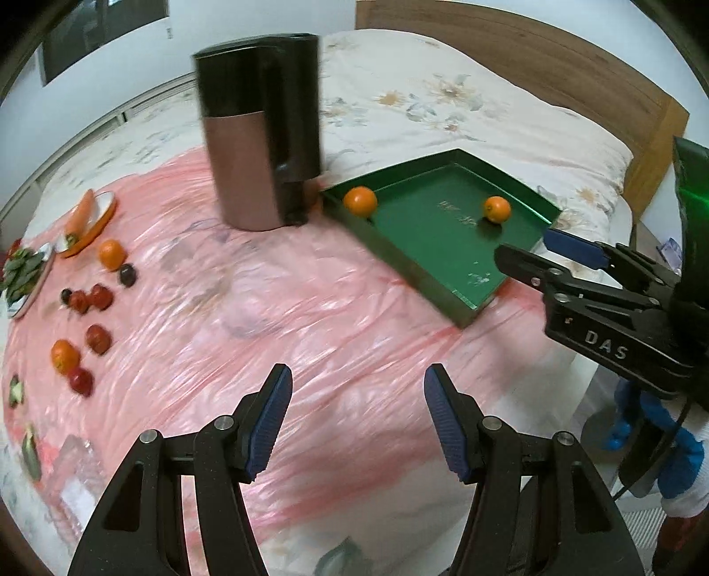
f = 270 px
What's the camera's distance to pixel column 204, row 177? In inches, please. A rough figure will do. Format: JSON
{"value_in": 15}
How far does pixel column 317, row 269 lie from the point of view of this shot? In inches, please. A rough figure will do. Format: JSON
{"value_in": 10}
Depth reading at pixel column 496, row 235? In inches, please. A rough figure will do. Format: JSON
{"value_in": 12}
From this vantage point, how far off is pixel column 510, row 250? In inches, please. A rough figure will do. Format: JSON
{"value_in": 6}
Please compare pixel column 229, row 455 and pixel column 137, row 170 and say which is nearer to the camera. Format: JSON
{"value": "pixel column 229, row 455"}
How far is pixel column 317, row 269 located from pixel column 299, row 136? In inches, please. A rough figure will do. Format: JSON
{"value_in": 5}
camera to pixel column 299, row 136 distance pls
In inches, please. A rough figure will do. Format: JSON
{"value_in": 8}
